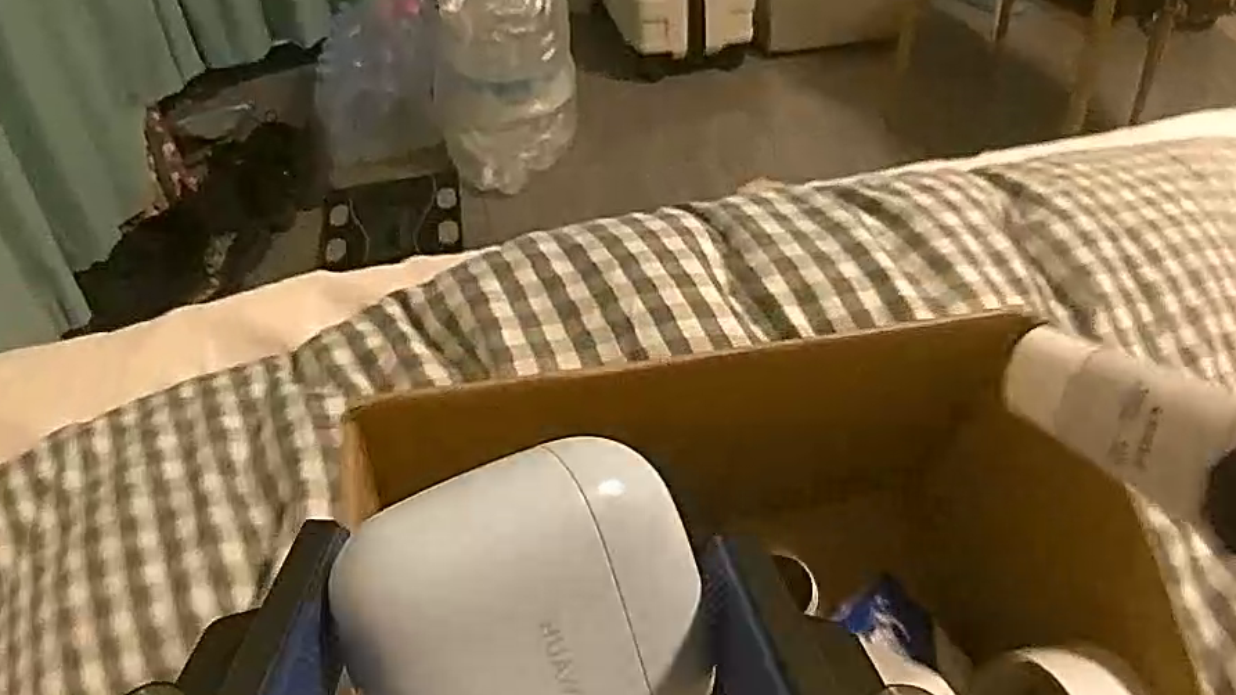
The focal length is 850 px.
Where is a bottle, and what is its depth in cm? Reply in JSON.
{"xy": [503, 15], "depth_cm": 140.8}
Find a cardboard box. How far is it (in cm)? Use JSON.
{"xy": [872, 453], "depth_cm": 28.7}
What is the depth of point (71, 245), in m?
1.395
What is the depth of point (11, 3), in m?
1.165
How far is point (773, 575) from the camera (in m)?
0.104
